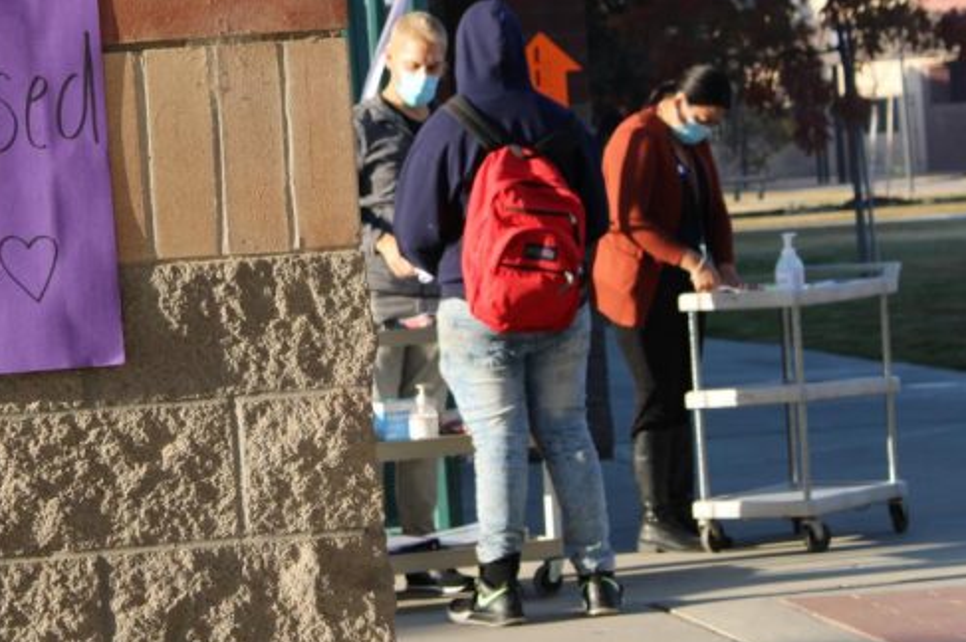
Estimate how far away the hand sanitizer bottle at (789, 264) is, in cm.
930.5
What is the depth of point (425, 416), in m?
8.461
